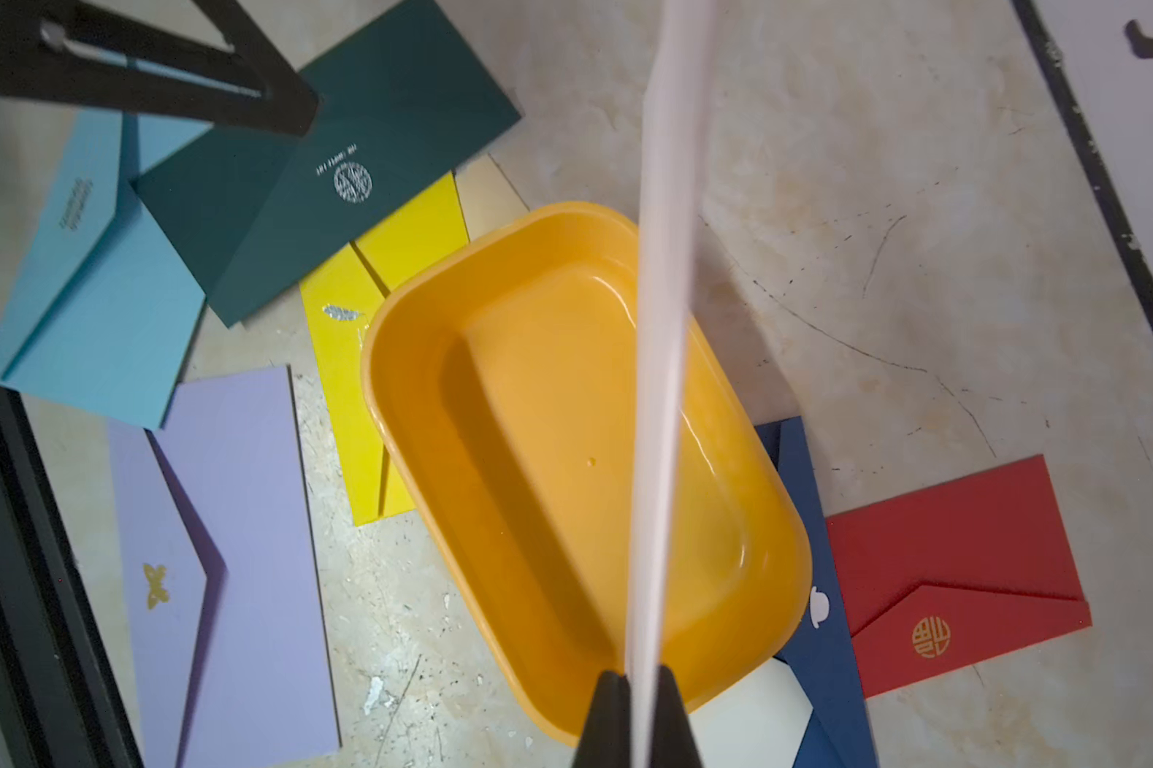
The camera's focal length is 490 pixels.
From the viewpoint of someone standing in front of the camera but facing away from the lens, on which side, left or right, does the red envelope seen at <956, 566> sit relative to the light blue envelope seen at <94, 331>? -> right
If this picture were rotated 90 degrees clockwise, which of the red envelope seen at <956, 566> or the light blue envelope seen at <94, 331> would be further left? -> the red envelope
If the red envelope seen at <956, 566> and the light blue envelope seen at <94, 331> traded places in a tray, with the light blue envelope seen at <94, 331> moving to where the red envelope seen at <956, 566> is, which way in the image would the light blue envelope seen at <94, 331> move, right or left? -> right
